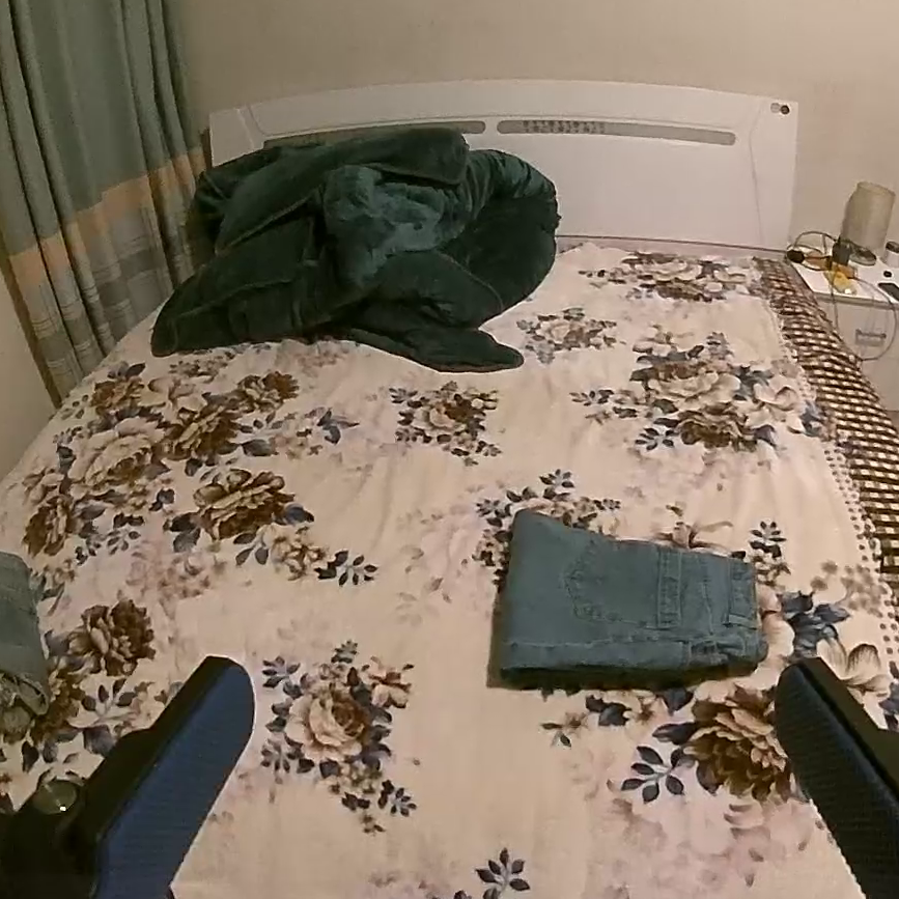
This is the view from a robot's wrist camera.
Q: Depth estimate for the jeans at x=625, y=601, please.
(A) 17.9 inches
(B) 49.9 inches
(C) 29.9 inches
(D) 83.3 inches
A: C
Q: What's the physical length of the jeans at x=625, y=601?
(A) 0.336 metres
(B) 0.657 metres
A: A
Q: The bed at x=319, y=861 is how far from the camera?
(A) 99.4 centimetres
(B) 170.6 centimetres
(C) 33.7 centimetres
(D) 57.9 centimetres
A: D
